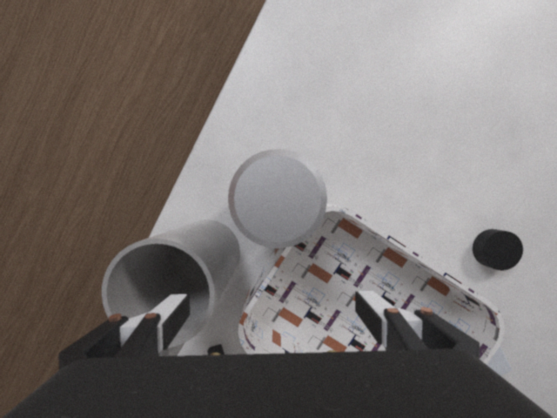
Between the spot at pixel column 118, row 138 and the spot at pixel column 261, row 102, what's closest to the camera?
Of the spot at pixel column 261, row 102 and the spot at pixel column 118, row 138, the one nearer the lens is the spot at pixel column 261, row 102.
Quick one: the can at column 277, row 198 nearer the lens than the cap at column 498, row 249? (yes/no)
Yes
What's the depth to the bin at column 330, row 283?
The camera is separated from the bin at column 330, row 283 by 26.8 cm.
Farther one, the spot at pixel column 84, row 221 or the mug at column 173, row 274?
Checking the spot at pixel column 84, row 221 against the mug at column 173, row 274, the farther from the camera turns out to be the spot at pixel column 84, row 221.
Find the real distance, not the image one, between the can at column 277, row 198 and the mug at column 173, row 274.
Measured in 3D, the distance from the can at column 277, row 198 to the mug at column 173, row 274 is 17.0 cm.
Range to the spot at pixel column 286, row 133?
The distance from the camera to the spot at pixel column 286, row 133 comes out to 26.1 cm.
